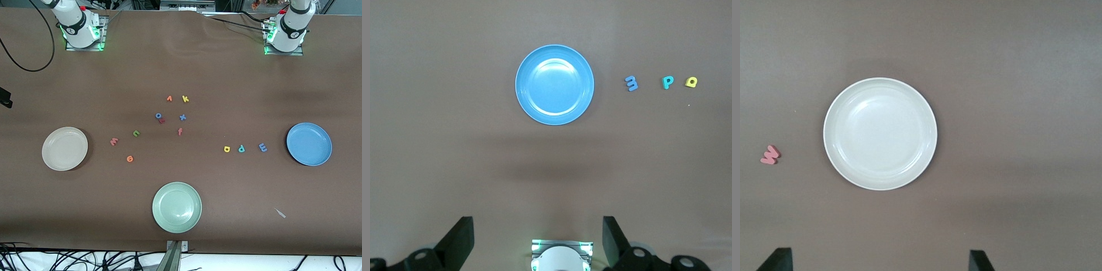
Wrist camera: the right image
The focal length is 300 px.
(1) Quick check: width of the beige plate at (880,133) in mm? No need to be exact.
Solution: 199
